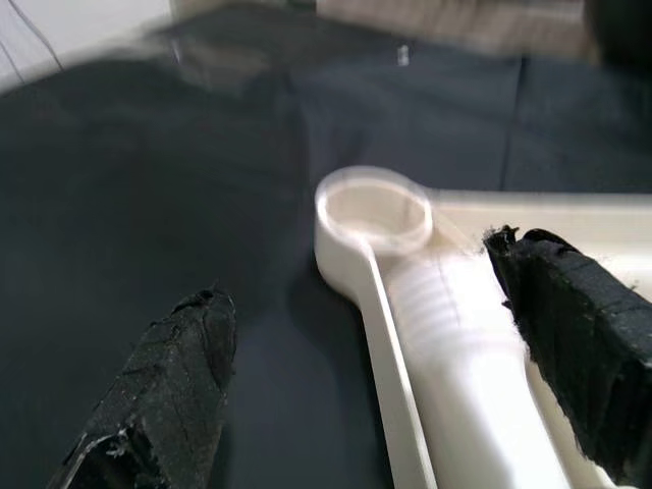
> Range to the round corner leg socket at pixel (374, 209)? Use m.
0.225 m
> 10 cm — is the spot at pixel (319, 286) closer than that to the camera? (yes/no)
no
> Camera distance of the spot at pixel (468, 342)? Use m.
0.153 m
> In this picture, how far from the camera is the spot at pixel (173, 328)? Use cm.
8.0 cm
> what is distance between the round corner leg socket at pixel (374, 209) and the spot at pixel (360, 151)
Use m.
0.098 m
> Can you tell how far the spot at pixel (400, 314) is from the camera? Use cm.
16.4 cm
